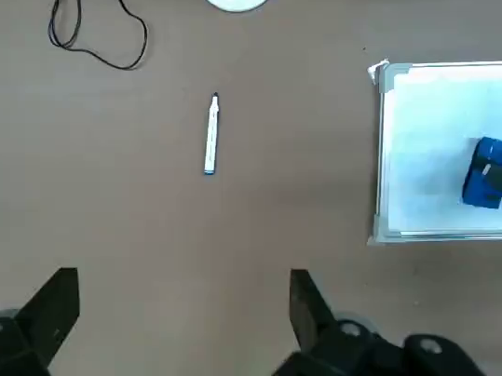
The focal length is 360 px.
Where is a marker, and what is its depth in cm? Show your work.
Pixel: (210, 135)
Opposite edges: (209, 174), (215, 92)
Apparent size = √((215 − 209)² + (174 − 92)²) = 82 px
Physical size ≈ 13.7 cm
Depth = focal length × physical size ÷ apparent size = 360 × 13.7 ÷ 82 = 60.1 cm
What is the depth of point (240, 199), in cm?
61.9
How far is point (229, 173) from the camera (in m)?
0.61
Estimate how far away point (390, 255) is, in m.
0.62
